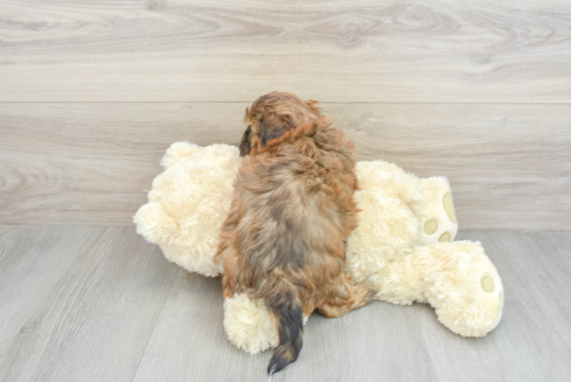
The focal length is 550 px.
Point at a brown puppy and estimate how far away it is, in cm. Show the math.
Position in the image: (291, 218)
Opposite edges: (291, 94), (293, 360)
Size in pixels = √((293 - 291)² + (360 - 94)²) = 266 px
Physical size ≈ 27.1 cm
Distance = focal length × physical size / size in pixels = 550 × 27.1 / 266 = 56.0 cm
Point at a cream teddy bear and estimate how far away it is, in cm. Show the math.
Position in the image: (372, 246)
Opposite edges: (142, 206), (500, 279)
Size in pixels = √((500 - 142)² + (279 - 206)²) = 365 px
Physical size ≈ 41.5 cm
Distance = focal length × physical size / size in pixels = 550 × 41.5 / 365 = 62.5 cm
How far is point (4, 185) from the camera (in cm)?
76.3
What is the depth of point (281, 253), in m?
0.54
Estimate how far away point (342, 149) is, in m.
0.59
